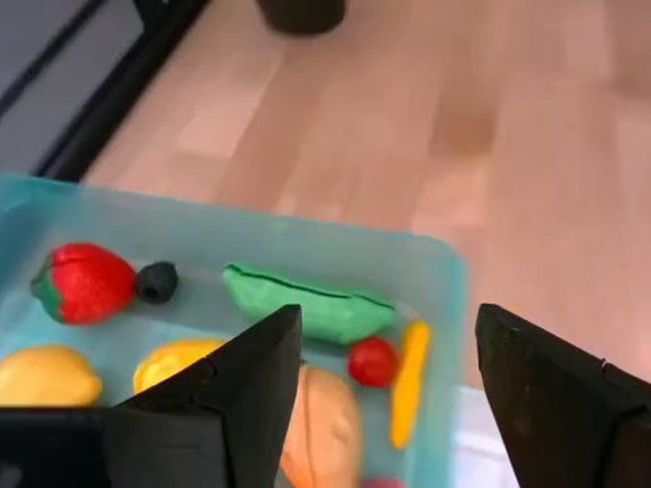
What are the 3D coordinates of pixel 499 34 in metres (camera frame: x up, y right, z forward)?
(0.194, 0.161, 0.396)

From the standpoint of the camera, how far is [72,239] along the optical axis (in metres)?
0.274

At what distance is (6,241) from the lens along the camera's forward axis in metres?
0.256

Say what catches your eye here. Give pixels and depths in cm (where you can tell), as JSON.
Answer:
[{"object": "green pod", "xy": [307, 301]}, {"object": "strawberry", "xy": [86, 282], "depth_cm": 23.4}]

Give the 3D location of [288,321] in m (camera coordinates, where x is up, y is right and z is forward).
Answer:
(-0.017, -0.008, 0.094)

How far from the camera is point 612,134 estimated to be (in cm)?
32.6

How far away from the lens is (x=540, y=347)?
7.5cm

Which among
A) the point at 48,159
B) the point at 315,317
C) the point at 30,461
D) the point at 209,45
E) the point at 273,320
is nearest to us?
the point at 30,461

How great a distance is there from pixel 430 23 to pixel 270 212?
10.00 inches

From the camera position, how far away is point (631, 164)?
0.310 m

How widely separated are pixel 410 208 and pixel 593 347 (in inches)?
5.52

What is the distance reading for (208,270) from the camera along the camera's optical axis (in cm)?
27.2

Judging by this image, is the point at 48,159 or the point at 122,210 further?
the point at 48,159

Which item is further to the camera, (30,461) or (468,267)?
(468,267)

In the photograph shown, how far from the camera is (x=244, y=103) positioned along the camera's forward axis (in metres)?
0.362

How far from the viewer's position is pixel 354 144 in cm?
33.4

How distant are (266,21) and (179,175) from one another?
0.615 ft

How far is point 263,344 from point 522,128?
0.321 metres
